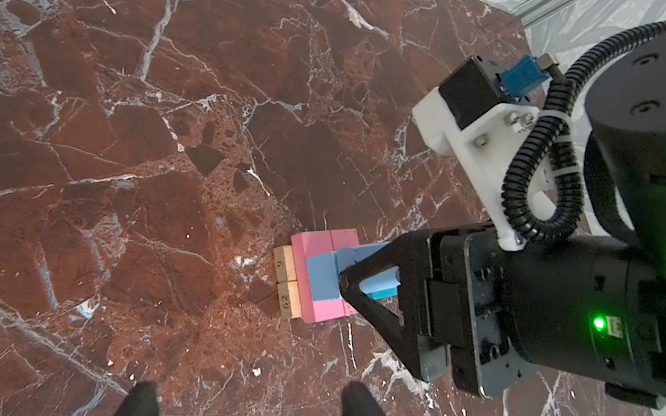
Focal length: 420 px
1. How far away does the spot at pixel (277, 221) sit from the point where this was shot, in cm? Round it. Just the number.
34
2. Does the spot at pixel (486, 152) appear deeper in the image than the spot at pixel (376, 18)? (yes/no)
no
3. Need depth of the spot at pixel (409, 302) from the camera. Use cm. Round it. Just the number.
23
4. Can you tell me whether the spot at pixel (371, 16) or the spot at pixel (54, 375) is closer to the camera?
spot at pixel (54, 375)
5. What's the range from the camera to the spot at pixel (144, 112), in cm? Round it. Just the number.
28
